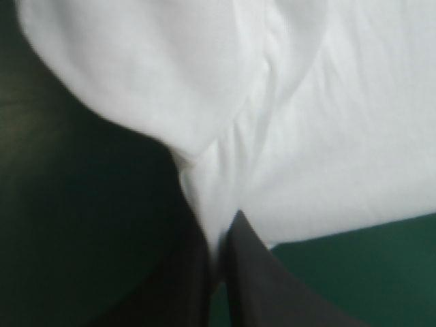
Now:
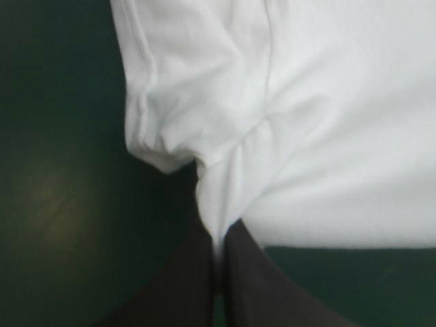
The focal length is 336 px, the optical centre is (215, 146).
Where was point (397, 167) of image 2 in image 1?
out of view
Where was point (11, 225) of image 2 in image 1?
out of view
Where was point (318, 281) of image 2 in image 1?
[340, 270]
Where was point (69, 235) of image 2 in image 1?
out of view
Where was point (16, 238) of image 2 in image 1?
out of view
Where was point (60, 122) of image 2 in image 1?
out of view
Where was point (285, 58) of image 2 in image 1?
out of view
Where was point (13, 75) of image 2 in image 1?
out of view
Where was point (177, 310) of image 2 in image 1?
on the gripper
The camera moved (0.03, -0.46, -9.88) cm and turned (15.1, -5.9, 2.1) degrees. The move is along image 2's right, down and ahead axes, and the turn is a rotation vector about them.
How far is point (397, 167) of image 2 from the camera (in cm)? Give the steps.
In image 1: out of view, so can't triangulate
Depth by eye ≈ 19.0 cm
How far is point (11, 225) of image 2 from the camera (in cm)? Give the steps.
In image 1: out of view, so can't triangulate
Depth by eye ≈ 20.1 cm
